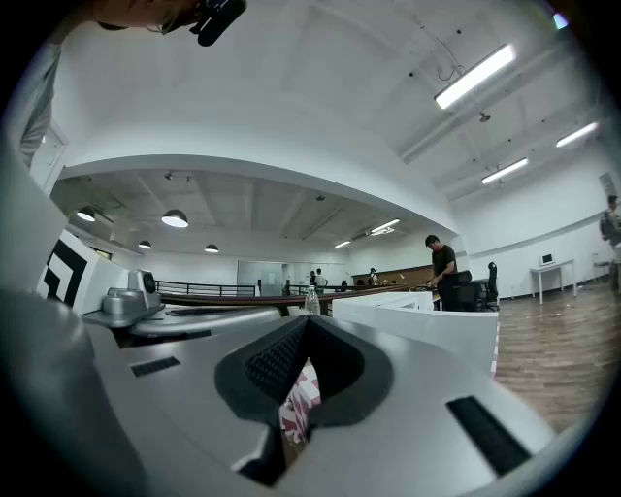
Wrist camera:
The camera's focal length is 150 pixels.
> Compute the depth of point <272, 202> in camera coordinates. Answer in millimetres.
4304 millimetres from the camera.
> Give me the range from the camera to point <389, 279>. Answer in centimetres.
538.9 centimetres, roughly.
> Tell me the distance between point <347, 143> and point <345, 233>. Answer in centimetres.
486.4 centimetres or so.
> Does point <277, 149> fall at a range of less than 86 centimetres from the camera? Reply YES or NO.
NO
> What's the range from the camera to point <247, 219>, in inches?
206.8 inches, roughly.
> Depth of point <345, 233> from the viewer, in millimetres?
6508 millimetres.
